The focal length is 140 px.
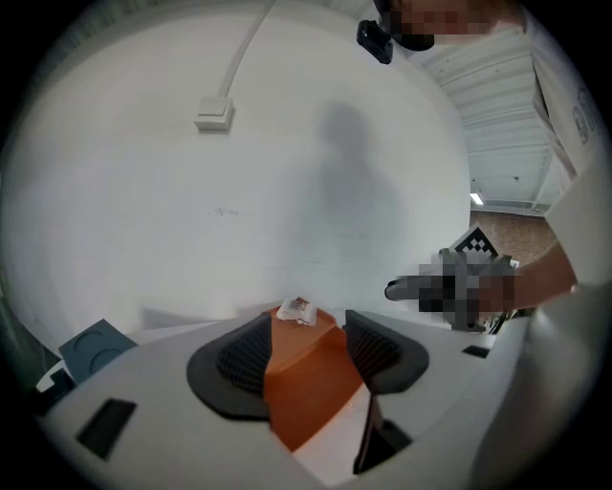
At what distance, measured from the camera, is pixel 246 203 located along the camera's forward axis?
35.2 centimetres

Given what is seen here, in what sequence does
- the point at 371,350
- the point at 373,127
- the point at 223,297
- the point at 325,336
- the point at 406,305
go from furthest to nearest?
the point at 406,305 → the point at 373,127 → the point at 223,297 → the point at 325,336 → the point at 371,350

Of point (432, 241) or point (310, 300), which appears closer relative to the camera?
point (310, 300)

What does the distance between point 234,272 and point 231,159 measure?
30.2 cm

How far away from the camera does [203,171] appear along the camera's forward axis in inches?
11.80

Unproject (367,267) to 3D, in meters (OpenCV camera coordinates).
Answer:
(0.227, 0.091, 0.520)

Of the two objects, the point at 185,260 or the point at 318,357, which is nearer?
the point at 318,357

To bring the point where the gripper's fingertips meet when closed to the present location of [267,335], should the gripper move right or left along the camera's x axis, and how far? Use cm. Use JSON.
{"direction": "left", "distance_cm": 3.5}

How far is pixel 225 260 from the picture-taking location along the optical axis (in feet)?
1.165

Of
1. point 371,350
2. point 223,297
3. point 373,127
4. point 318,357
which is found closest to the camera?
point 371,350

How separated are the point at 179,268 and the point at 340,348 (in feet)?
1.537

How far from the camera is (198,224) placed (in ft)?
1.043

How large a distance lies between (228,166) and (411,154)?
2.453ft

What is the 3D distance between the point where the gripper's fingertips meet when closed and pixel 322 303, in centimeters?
40.1

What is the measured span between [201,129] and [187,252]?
33.0cm

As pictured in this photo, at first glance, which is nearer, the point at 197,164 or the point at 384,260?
the point at 197,164

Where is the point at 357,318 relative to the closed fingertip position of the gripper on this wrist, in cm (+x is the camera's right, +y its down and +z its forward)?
(2.3, -0.6, -2.7)

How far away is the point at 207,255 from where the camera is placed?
0.338 meters

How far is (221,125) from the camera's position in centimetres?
27.1

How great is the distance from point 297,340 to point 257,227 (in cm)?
28.7

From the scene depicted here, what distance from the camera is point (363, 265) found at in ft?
1.679

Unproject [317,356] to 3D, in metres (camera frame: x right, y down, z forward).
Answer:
(0.023, 0.259, 0.280)

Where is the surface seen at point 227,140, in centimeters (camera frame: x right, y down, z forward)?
(-21.2, -27.3, 30.4)

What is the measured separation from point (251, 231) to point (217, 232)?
0.091 metres

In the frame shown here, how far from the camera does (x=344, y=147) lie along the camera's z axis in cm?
41.3

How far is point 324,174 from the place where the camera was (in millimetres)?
409

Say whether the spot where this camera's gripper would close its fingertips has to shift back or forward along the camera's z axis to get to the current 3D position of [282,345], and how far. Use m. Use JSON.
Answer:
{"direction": "forward", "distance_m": 0.134}
